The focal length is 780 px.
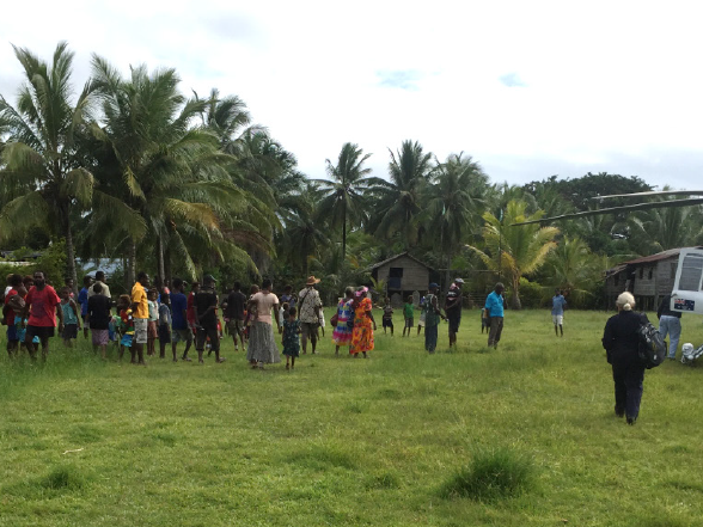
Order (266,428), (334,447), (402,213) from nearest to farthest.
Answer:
(334,447) < (266,428) < (402,213)

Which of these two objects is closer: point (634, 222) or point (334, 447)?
point (334, 447)

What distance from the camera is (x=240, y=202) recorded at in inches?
866

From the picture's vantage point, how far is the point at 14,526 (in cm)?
465

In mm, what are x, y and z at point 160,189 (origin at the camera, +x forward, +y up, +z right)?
(20918, 1976, -5083)

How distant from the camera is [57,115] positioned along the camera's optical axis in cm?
1897

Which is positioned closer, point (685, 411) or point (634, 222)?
point (685, 411)

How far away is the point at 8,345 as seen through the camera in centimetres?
1245

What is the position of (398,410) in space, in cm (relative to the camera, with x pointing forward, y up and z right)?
(859, -162, 52)

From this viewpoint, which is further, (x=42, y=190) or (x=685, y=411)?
(x=42, y=190)

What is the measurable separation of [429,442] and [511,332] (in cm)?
1636

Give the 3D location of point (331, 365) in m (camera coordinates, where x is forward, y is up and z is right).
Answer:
(13.17, -1.71, -0.33)

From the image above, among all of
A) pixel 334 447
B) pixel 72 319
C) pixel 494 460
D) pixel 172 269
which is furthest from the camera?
pixel 172 269

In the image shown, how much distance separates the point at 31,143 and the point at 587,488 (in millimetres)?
17273

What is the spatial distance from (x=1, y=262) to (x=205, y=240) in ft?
41.0

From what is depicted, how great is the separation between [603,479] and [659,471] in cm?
57

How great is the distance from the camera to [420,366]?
12564 millimetres

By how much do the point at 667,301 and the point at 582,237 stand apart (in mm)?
37137

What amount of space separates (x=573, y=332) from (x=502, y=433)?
16309 mm

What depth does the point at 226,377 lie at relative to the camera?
11.3 m

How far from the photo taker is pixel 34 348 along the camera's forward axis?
12334 millimetres

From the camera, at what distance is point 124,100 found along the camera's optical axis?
20180mm

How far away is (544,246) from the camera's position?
39773 millimetres
